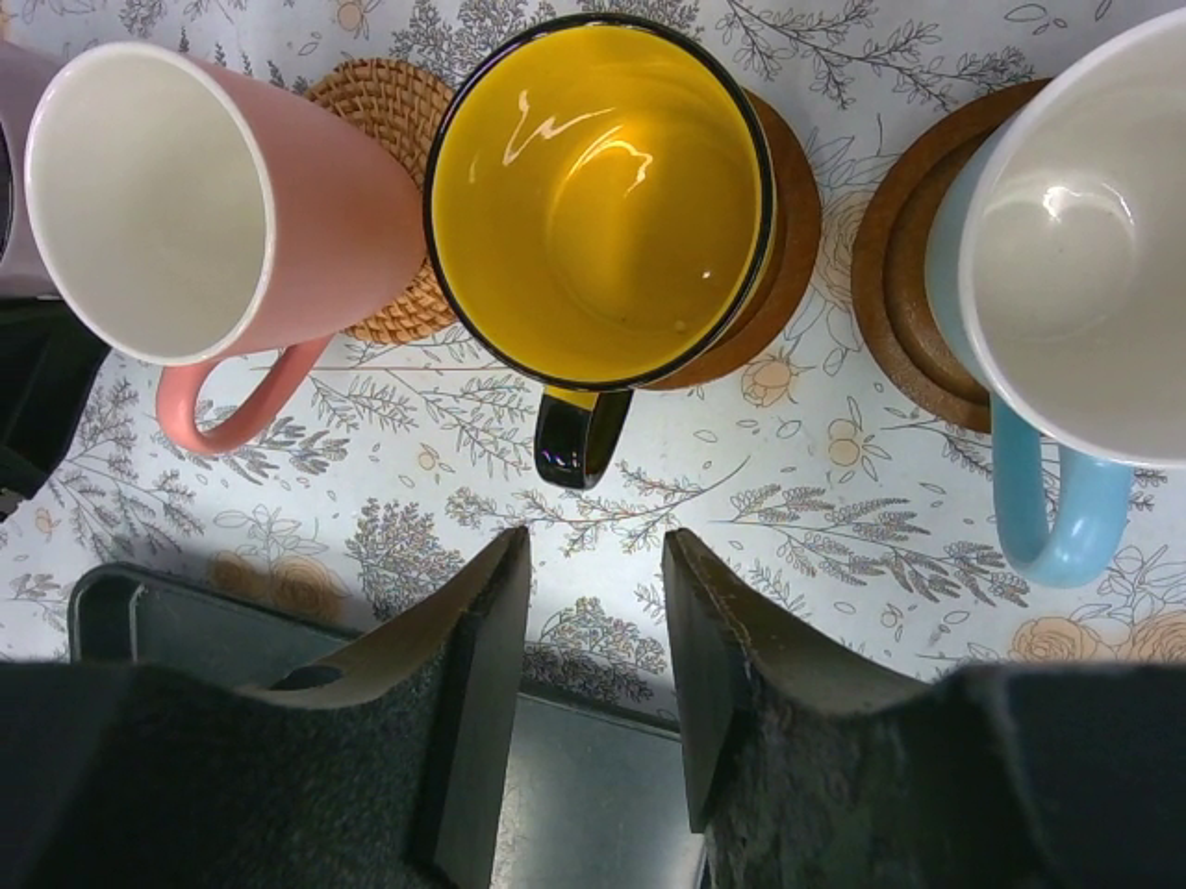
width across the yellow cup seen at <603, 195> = 3.4 inches
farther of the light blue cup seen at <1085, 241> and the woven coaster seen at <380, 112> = the woven coaster
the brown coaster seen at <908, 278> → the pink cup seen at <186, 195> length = 9.2 inches
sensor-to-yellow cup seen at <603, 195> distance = 10.0 inches
